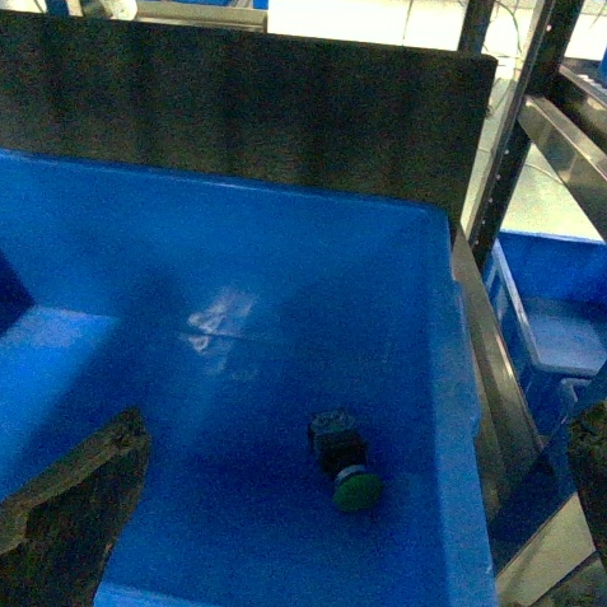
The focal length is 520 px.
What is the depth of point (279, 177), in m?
0.42
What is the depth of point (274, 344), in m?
0.50
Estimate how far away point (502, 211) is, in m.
0.91
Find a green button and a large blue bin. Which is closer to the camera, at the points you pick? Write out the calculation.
Green button: pixel (358, 493), depth ≈ 35.8 cm
Large blue bin: pixel (80, 292), depth ≈ 51.3 cm
Depths: 35.8 < 51.3
Closer to the camera: green button
